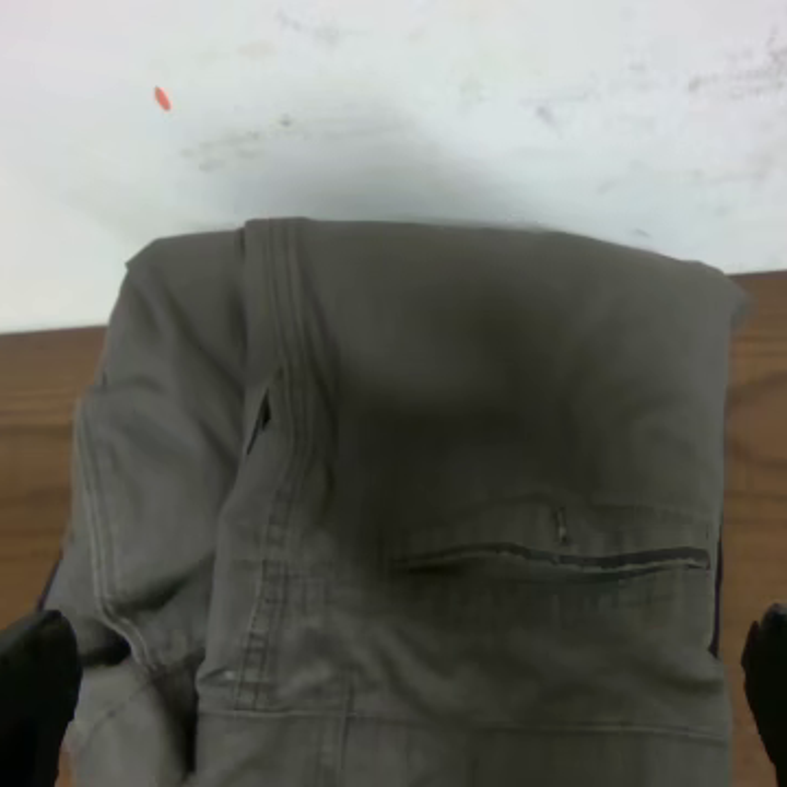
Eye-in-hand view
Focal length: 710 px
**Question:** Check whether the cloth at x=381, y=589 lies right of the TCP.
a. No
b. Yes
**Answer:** a. No

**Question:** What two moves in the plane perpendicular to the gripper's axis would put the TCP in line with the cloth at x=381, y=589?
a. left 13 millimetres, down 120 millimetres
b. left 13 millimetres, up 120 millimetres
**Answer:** a. left 13 millimetres, down 120 millimetres

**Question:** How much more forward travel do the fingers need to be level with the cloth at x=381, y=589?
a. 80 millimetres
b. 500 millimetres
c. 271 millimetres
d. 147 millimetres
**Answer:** d. 147 millimetres

